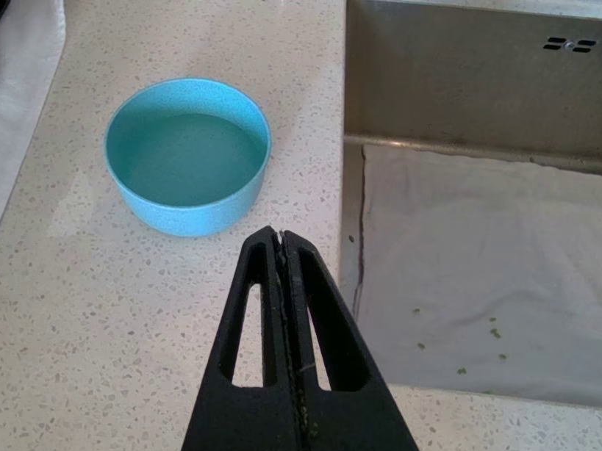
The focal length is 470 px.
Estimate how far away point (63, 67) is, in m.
0.426
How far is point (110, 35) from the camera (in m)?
0.445
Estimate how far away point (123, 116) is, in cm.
32.5
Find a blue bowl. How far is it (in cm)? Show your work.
Position in the image: (188, 134)
Endpoints: (164, 231), (204, 79)
Span in pixels = sqrt((204 - 164)^2 + (231 - 79)^2) = 157 px
Real span ≈ 11.4 cm
Depth = focal length * real span / span in pixels = 470 * 11.4 / 157 = 34.1 cm
